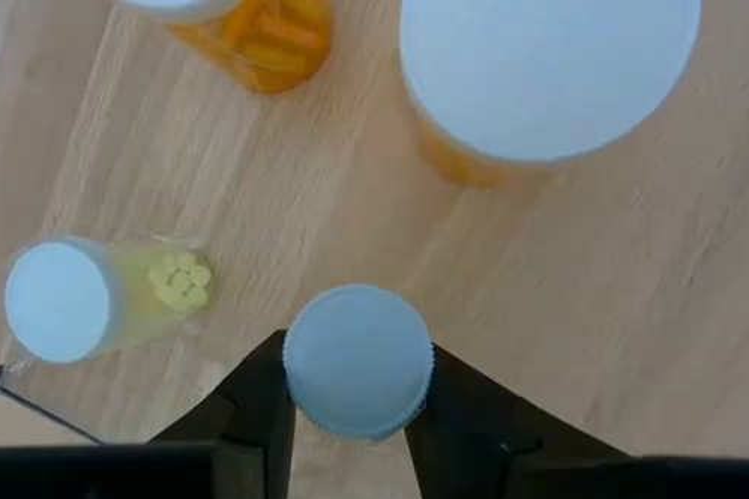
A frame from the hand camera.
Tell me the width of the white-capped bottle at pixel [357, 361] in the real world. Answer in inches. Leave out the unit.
1
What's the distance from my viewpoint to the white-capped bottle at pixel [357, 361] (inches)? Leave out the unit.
3
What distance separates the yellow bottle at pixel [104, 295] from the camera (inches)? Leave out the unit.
4
